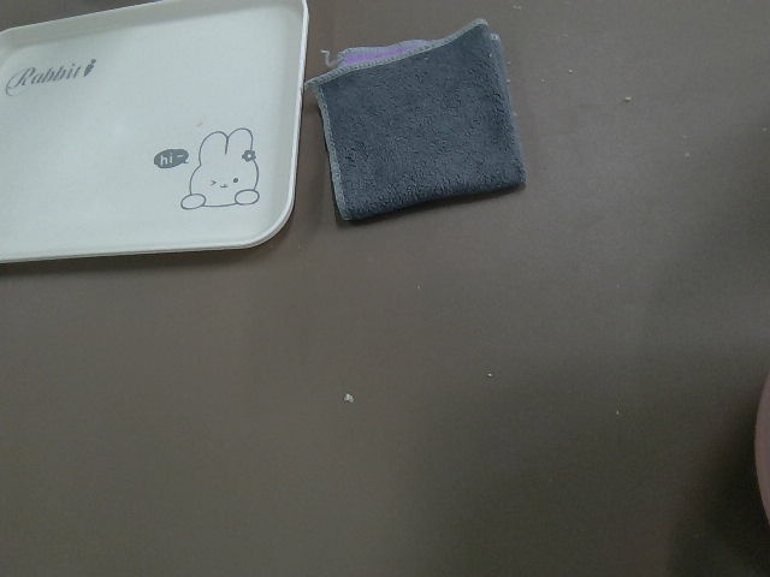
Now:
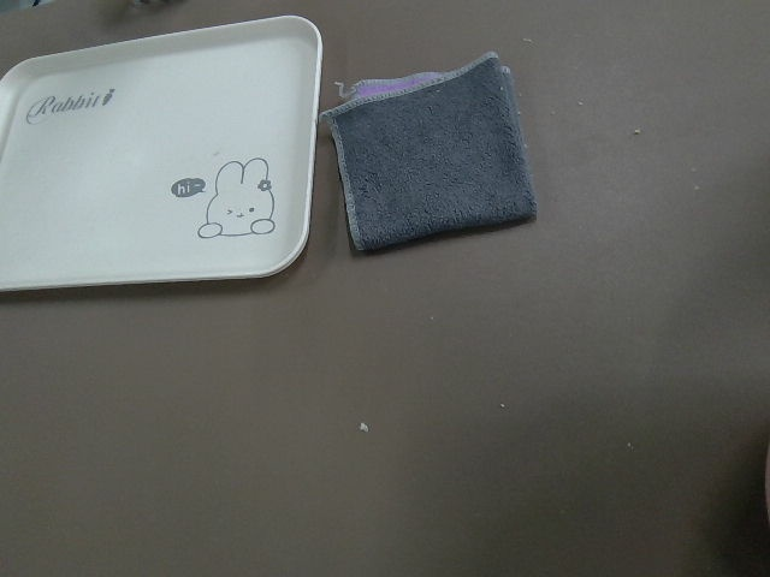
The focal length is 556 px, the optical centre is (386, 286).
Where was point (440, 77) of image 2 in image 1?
[428, 45]
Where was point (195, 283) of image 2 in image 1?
[178, 254]
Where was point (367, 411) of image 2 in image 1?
[358, 384]
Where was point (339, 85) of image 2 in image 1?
[325, 53]
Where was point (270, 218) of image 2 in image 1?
[254, 188]
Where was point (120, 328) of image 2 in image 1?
[101, 301]
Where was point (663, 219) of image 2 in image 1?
[653, 186]
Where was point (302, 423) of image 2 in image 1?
[287, 395]
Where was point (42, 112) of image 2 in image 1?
[22, 83]
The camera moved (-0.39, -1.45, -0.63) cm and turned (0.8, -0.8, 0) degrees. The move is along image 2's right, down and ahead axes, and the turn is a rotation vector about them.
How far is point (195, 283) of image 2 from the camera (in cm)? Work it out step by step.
Same point in image 1: (178, 254)
Lens distortion: small
Corrected for the turn = (178, 254) rotated by (-0.8, 0.8, 0) degrees = (187, 262)
Disparity in y = 262 - 283 = -21 px
Pixels from centre = 262 - 286 = -24 px
Depth = (focal length * move down - pixels from centre * move ahead) / disparity = (556 * (-1.45) - (-24) * (-0.63)) / (-21) = (-806.2 - 15.12) / (-21) = -821.32 / (-21) = 39.1 cm
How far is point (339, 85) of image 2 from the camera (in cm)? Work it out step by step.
Same point in image 1: (325, 53)
Lens distortion: small
Corrected for the turn = (325, 53) rotated by (-0.8, 0.8, 0) degrees = (333, 62)
Disparity in y = 62 - 85 = -23 px
Pixels from centre = 62 - 286 = -224 px
Depth = (focal length * move down - pixels from centre * move ahead) / disparity = (556 * (-1.45) - (-224) * (-0.63)) / (-23) = (-806.2 - 141.12) / (-23) = -947.32 / (-23) = 41.2 cm
